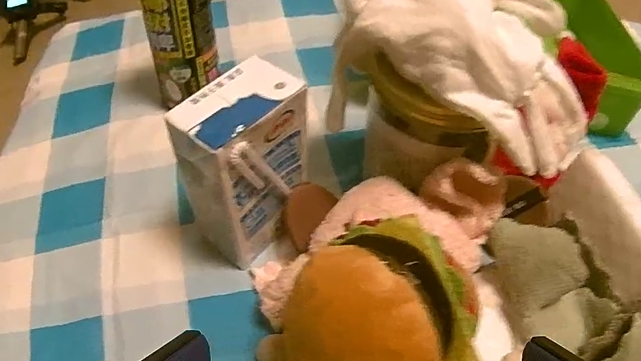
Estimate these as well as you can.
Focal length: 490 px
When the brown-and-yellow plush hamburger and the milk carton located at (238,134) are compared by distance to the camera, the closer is the brown-and-yellow plush hamburger.
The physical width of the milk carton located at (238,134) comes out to 69 mm.
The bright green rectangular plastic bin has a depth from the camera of 435 mm.
